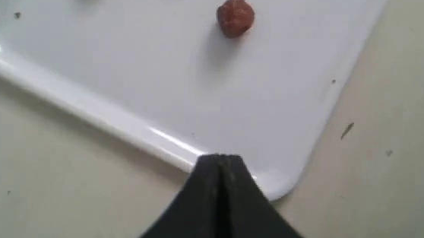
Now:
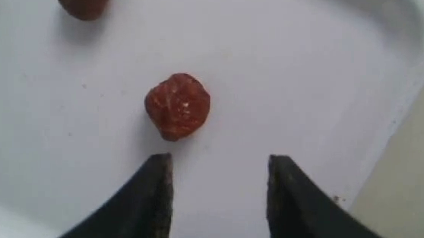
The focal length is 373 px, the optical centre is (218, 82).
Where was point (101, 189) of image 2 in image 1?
[181, 79]
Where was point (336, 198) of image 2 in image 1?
[333, 81]
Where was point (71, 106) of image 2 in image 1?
[167, 24]
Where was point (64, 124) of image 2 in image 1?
[162, 36]
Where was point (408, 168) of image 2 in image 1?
[379, 65]
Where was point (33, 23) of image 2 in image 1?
out of view
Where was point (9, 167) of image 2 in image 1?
[123, 64]
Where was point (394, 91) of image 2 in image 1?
[366, 12]
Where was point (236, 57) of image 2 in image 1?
out of view
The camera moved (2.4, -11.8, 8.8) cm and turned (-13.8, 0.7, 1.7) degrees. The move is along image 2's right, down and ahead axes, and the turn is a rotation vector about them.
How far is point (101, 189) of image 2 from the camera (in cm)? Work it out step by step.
Same point in image 1: (181, 79)
Lens distortion: small
Without the rotation = (181, 79) rotated by (13.8, -0.7, -1.7) degrees = (174, -12)
Shift in y = -12 - 189 = -201 px
Pixels from centre = -12 - 82 = -94 px
Depth = (focal length · move down - pixels from centre · move ahead) / shift = (373 · (-11.8) - (-94) · 8.8) / (-201) = (-4401.4 - (-827.2)) / (-201) = -3574.2 / (-201) = 17.8 cm
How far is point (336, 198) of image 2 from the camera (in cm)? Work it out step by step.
Same point in image 1: (333, 81)
Lens distortion: small
Without the rotation = (333, 81) rotated by (13.8, -0.7, -1.7) degrees = (330, -14)
Shift in y = -14 - 198 = -212 px
Pixels from centre = -14 - 82 = -96 px
Depth = (focal length · move down - pixels from centre · move ahead) / shift = (373 · (-11.8) - (-96) · 8.8) / (-212) = (-4401.4 - (-844.8)) / (-212) = -3556.6 / (-212) = 16.8 cm
